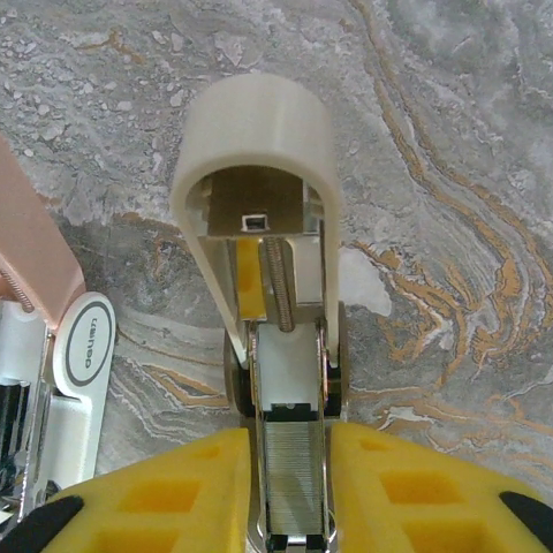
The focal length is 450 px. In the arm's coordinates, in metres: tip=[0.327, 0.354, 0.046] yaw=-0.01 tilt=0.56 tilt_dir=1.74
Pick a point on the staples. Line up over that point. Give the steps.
Staples: pixel (294, 483)
Spot straight below the gripper: (295, 437)
Error right in the picture: about 0.000 m
Error up in the picture: about -0.011 m
Picture right, in the arm's axes = (cos(yaw), sin(yaw)) = (cos(-0.01), sin(-0.01)) = (1.000, -0.010)
Picture up, in the arm's axes = (-sin(yaw), cos(yaw)) = (0.010, 1.000)
Move = error right * picture right + error up * picture up = 0.000 * (1.000, -0.010) + (-0.011) * (0.010, 1.000) = (0.000, -0.011) m
Goal = tip + move = (0.327, 0.354) + (0.000, -0.011) = (0.327, 0.343) m
Distance to move = sqrt(0.000^2 + (-0.011)^2) = 0.011 m
Lined up before moving (within 0.02 m)? 0.011 < 0.02, so yes
